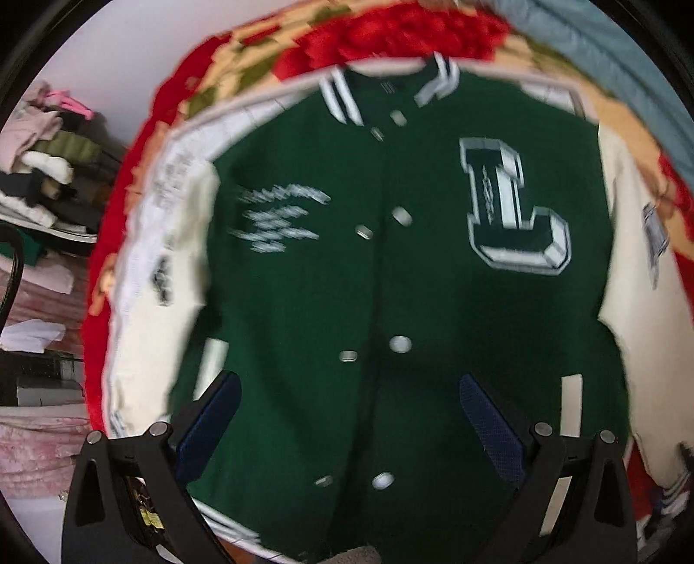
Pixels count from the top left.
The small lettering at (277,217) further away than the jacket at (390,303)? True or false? True.
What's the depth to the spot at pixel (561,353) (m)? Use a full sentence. In camera coordinates, the spot at pixel (561,353) has a depth of 0.169 m.
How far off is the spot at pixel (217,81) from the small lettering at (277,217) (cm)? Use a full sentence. In the real scene, the small lettering at (277,217) and the spot at pixel (217,81) are separated by 50.4 cm, point to point.
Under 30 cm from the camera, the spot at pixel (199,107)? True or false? False.
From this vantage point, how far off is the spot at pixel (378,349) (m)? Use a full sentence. Seen from the camera, the spot at pixel (378,349) lies at a depth of 0.227 m.
